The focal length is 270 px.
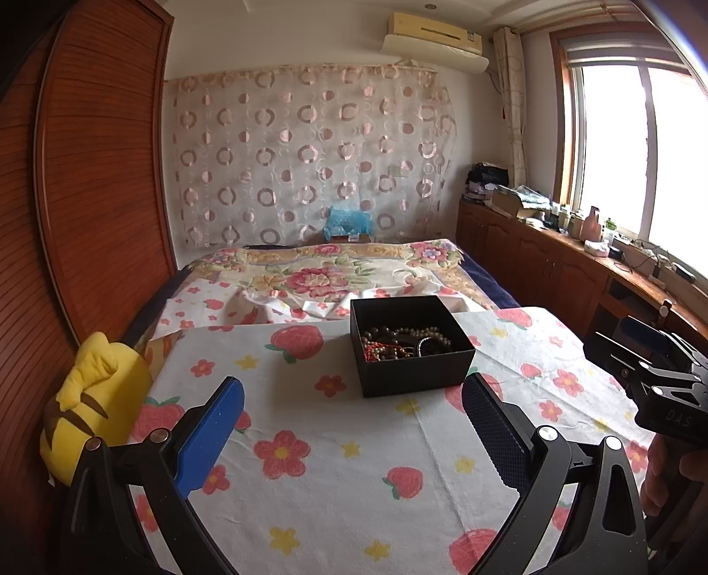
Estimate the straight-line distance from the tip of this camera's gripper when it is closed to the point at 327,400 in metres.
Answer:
0.18

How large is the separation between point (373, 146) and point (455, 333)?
197.2cm

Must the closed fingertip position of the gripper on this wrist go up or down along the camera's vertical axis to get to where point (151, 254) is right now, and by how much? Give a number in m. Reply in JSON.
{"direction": "up", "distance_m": 0.238}

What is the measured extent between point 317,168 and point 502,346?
1.93 m

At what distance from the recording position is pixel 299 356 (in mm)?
354

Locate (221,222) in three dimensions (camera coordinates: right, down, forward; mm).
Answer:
(-1062, -629, 1945)

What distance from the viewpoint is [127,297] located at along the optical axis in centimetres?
75.0

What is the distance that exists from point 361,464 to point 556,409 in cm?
25.2

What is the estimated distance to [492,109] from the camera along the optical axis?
174.5 cm

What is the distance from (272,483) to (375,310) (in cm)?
25.9

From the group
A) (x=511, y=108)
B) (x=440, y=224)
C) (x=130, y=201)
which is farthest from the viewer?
(x=440, y=224)

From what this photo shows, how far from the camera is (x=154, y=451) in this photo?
0.05 m

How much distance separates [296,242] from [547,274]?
6.032 feet

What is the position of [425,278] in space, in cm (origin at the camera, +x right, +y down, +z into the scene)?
(32.8, -10.1, 121.8)

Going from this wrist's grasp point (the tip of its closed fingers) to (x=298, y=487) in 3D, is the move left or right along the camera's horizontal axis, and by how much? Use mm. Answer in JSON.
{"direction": "left", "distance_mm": 49}

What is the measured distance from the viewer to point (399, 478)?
208 millimetres

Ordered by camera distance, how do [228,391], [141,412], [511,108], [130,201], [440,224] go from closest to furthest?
[228,391]
[141,412]
[130,201]
[511,108]
[440,224]

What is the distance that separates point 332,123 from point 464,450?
212.9cm

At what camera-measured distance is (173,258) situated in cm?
115.9

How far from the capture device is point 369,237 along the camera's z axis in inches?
81.36

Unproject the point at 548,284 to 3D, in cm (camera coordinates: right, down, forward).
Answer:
(114.1, -9.6, 130.1)

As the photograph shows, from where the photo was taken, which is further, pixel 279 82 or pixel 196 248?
pixel 196 248

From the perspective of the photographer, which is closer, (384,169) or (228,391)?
(228,391)

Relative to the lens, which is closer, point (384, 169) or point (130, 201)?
point (130, 201)

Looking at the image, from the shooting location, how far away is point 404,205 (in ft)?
6.92

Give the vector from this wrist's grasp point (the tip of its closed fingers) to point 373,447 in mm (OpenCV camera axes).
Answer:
(20, 109, 108)

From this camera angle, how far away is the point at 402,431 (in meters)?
0.26
